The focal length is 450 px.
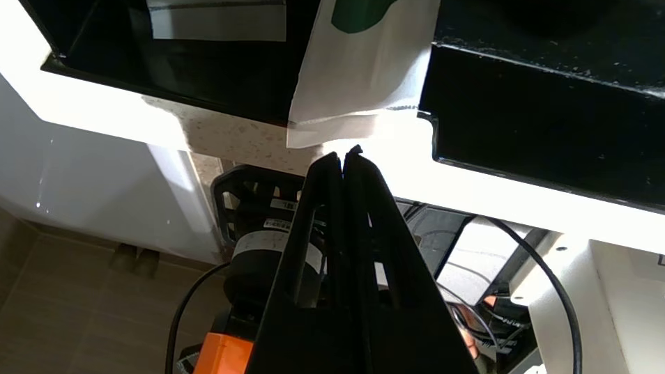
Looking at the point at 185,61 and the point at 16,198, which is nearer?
the point at 185,61

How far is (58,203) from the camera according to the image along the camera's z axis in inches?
47.48

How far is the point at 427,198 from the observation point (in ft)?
0.939

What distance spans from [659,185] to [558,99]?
0.041 metres

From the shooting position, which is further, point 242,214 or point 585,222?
point 242,214

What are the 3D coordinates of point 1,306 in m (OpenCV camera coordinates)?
(-1.171, 0.422, 1.515)

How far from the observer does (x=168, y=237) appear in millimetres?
1261

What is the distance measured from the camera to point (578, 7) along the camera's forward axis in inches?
5.38

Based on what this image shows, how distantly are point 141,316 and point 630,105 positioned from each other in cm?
169.2

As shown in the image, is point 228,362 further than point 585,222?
Yes

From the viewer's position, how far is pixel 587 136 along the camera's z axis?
15.0cm

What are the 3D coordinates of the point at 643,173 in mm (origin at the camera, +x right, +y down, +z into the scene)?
(98, -4, 148)

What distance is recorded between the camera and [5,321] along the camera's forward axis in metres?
1.513

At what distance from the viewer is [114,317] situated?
156.3 centimetres

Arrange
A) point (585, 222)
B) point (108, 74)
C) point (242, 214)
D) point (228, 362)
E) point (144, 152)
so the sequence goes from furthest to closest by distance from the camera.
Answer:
point (144, 152)
point (242, 214)
point (228, 362)
point (585, 222)
point (108, 74)

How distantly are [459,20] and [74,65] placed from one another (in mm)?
123

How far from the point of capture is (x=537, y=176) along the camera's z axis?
0.473ft

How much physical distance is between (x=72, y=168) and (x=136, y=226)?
0.886 ft

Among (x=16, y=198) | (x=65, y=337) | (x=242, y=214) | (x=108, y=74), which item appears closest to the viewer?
(x=108, y=74)

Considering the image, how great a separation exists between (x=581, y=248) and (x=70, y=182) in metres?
1.087

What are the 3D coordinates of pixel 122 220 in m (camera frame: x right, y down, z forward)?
(-0.579, 0.091, 1.206)

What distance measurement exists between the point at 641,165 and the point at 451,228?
261mm

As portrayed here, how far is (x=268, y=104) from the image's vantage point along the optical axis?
14.2cm
